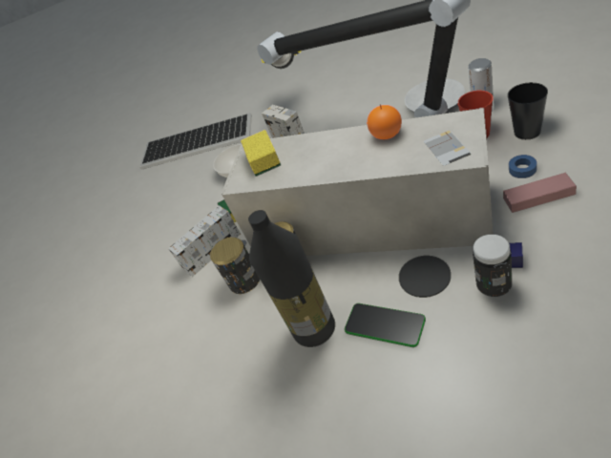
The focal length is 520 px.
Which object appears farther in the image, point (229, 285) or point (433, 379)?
point (229, 285)

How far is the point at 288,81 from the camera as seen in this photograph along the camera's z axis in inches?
67.41

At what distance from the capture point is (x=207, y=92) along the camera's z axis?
1833 mm

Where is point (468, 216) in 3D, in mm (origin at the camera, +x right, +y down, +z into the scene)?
(305, -24, 973)

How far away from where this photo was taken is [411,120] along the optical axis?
1.03 metres

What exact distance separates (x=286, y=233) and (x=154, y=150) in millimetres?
946

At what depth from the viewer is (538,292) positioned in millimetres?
919

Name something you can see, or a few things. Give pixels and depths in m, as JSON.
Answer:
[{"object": "jar", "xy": [493, 265], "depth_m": 0.875}, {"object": "bottle", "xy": [290, 281], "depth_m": 0.846}, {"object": "phone", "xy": [386, 324], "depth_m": 0.955}]

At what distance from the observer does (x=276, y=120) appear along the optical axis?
1.24m

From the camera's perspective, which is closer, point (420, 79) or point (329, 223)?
point (329, 223)

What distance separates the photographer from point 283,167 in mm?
1050

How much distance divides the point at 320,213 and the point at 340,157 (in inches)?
4.58

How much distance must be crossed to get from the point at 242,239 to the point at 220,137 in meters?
0.45

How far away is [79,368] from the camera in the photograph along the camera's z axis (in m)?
1.11

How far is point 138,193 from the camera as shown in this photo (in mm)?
1517

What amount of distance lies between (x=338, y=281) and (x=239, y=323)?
0.22 meters

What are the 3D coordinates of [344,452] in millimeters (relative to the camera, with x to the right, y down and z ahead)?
(61, 356, 826)

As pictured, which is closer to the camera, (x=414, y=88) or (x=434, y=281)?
(x=434, y=281)
